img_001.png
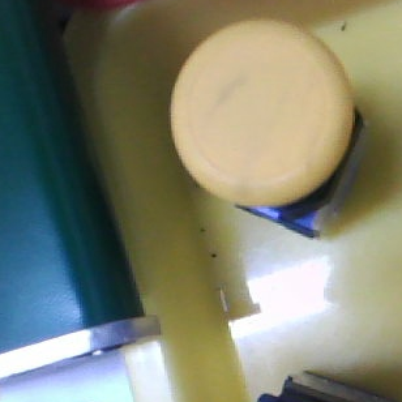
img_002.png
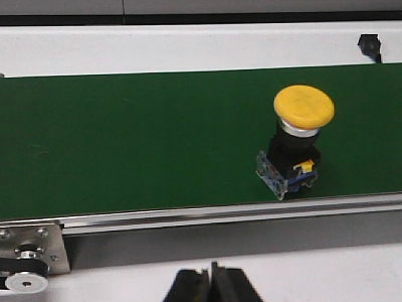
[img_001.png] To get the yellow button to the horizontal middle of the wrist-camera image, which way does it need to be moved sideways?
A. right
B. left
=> B
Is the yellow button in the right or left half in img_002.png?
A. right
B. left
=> A
